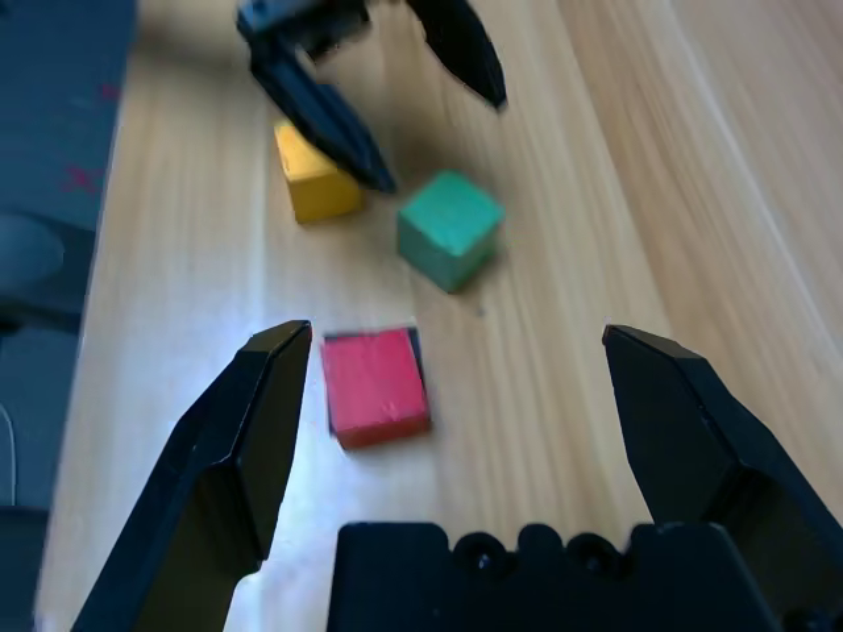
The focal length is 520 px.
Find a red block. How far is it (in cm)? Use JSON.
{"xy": [373, 378], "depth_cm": 22.7}
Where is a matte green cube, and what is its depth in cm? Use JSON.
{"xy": [449, 224], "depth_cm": 26.7}
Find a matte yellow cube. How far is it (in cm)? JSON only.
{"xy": [323, 191], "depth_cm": 28.7}
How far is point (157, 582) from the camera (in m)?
0.063
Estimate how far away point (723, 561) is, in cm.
5.9
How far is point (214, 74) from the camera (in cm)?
35.4
